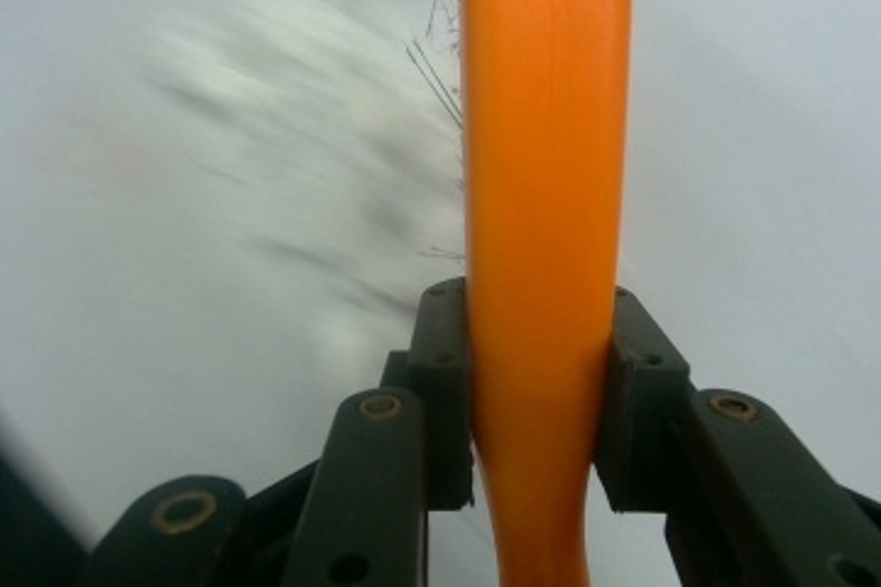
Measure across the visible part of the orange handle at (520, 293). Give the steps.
Real size ≈ 2.2 cm
Edge pixels: (468, 293), (613, 293)
Size in pixels = 613 − 468 = 145 px
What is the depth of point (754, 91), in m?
0.224
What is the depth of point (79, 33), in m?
0.237
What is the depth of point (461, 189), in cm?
21.7
